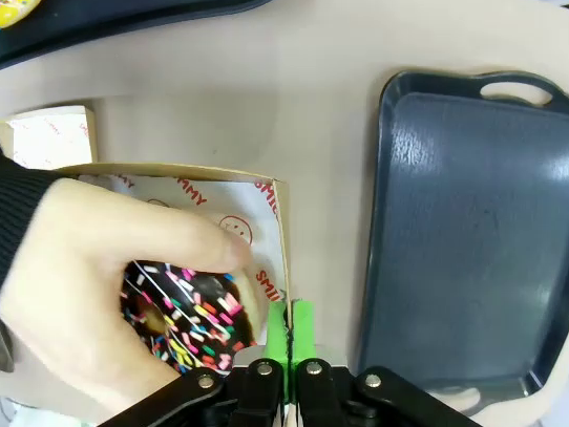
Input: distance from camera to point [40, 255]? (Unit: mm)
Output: 122
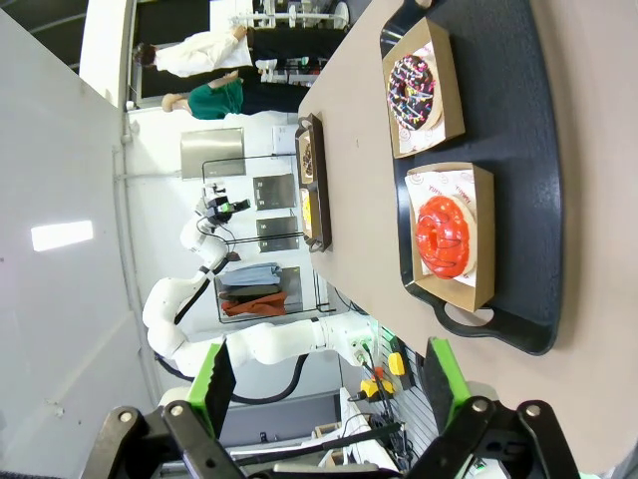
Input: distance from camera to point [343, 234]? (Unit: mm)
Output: 856
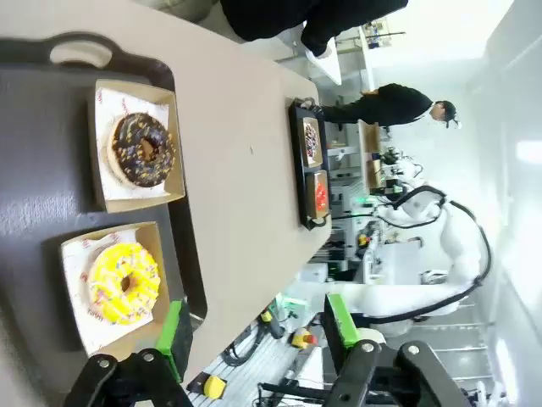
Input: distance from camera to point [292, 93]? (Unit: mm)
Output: 902
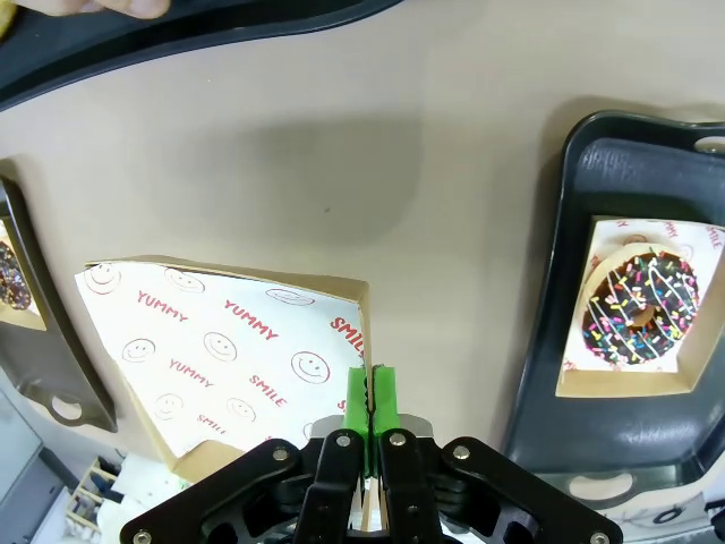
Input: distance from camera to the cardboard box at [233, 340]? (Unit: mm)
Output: 160
